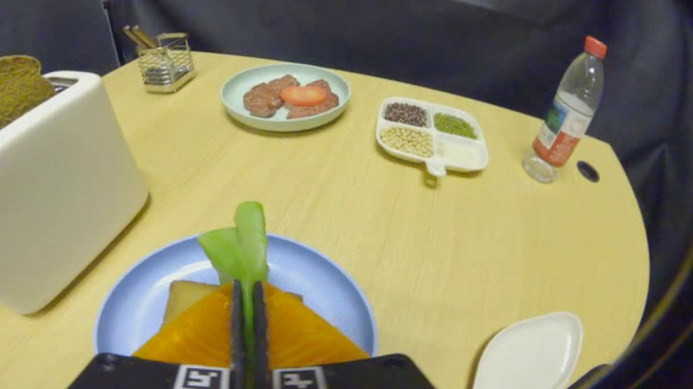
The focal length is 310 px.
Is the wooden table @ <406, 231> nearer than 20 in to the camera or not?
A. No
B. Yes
B
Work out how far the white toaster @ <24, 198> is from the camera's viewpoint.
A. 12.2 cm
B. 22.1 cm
A
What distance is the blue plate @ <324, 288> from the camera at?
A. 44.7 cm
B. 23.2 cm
B
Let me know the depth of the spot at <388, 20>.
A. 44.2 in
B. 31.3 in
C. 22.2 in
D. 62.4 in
C
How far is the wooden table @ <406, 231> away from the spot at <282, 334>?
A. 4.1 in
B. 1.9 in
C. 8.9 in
C
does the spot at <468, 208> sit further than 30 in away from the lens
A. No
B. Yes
A
